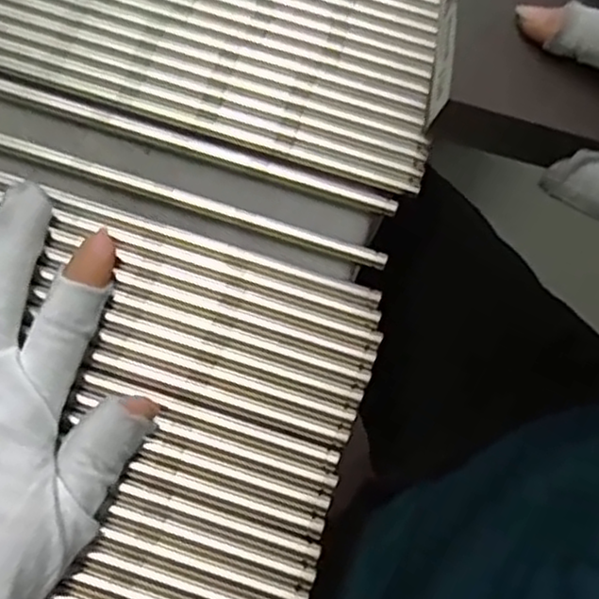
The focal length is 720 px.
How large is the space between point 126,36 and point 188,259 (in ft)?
0.357

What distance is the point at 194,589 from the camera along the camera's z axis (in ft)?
0.827

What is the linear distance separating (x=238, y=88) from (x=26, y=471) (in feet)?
0.576

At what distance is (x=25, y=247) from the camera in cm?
26.5

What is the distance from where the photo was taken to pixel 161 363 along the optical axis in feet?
0.888

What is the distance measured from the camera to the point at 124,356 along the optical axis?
0.271m

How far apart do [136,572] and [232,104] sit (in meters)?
0.186

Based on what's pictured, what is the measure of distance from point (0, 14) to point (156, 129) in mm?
92

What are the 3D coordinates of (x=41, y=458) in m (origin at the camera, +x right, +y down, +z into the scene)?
(-0.084, 0.052, 0.235)

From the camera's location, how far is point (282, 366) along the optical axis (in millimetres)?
275

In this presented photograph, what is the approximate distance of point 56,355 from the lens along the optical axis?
9.85 inches

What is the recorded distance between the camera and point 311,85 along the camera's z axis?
1.013 ft

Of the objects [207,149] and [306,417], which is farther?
[207,149]

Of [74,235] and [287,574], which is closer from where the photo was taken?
[287,574]

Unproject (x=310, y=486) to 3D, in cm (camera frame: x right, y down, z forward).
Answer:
(0.4, 6.7, 26.4)

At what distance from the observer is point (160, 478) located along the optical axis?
0.853 feet

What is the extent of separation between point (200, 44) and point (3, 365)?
6.36 inches

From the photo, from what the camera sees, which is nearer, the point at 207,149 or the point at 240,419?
the point at 240,419

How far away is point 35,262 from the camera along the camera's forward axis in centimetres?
26.7

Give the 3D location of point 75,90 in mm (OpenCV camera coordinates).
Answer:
(-96, -90, 301)

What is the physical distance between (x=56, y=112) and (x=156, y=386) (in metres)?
0.126
